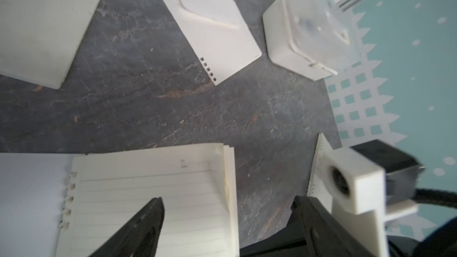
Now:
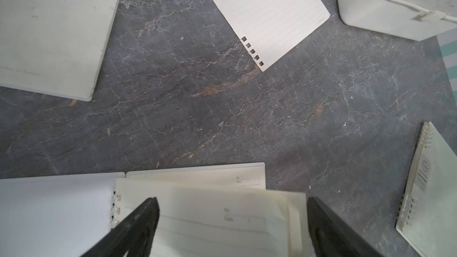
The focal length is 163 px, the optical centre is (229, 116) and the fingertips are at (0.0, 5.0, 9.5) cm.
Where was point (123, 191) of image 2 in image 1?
[80, 168]
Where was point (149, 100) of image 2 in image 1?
[119, 95]
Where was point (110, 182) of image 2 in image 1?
[66, 161]
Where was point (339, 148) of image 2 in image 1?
[268, 147]
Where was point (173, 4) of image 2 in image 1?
[145, 22]
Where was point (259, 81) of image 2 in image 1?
[213, 92]
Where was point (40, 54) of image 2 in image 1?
[8, 38]
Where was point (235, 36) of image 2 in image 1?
[195, 55]
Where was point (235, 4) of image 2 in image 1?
[195, 32]
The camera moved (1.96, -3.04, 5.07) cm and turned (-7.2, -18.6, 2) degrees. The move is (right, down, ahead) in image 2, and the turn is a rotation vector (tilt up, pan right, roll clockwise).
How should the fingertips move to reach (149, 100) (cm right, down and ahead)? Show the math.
In image 1: (119, 95)
Lens distortion: small
With the camera's turn undone = (119, 95) rotated by (7.2, 18.6, -2) degrees = (182, 81)
Disparity in x = 182 - 149 = 33 px
Pixels from centre = 182 - 229 = -47 px
Depth = (focal length × move right - pixels from centre × move ahead) / disparity = (163 × 1.96 - (-47) × 5.07) / 33 = (319.48 - (-238.29)) / 33 = 557.77 / 33 = 16.9 cm
Right of the camera = (x - centre x) × depth / focal length = (149 - 229) × 16.9 / 163 = -8.3 cm
Down from the camera = (y - centre y) × depth / focal length = (100 - 116) × 16.9 / 163 = -1.7 cm
Offset = (right, down, depth) - fingertips = (-8.3, -1.7, 16.9) - (0.0, 5.0, 9.5) = (-8.3, -6.7, 7.4) cm
If I closed now, would that point be between the fingertips? no
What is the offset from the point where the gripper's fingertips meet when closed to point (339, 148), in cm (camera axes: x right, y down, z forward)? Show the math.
In image 1: (268, 147)
Lens distortion: small
With the camera's turn undone = (268, 147) rotated by (7.2, 18.6, -2) degrees = (331, 126)
Disparity in y = 126 - 148 = -22 px
Pixels from centre = 126 - 116 = 10 px
Depth = (focal length × move down - pixels from centre × move ahead) / disparity = (163 × (-3.04) - 10 × 5.07) / (-22) = (-495.52 - 50.7) / (-22) = -546.22 / (-22) = 24.8 cm
Right of the camera ≈ 16.7 cm
Down from the camera ≈ 4.6 cm
Offset = (right, down, depth) - fingertips = (16.7, 4.6, 24.8) - (0.0, 5.0, 9.5) = (16.7, -0.4, 15.3) cm
If I closed now, would that point be between the fingertips? no
